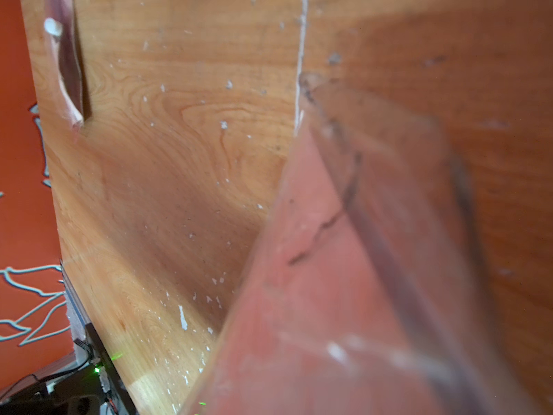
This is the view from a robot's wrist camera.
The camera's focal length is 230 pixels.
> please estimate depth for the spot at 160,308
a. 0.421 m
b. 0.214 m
b
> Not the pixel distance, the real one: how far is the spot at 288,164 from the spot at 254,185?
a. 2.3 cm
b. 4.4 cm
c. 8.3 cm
a
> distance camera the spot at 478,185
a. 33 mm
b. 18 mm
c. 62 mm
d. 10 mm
c
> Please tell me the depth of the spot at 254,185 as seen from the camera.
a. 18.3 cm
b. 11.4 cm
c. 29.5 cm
b
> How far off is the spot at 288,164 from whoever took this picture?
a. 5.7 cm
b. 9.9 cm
b
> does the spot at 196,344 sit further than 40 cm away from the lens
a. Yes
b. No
b
